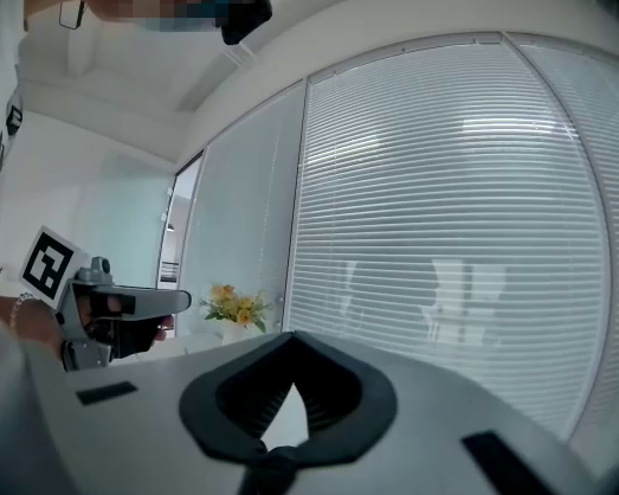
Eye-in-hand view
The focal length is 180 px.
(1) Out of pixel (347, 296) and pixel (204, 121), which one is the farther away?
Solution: pixel (204, 121)
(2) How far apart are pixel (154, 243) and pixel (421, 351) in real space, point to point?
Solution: ~258.0 centimeters
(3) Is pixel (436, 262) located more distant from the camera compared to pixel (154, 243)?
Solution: nope
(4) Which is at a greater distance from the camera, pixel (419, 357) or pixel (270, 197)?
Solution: pixel (270, 197)
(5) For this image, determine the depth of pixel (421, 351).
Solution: ~42.0 centimeters
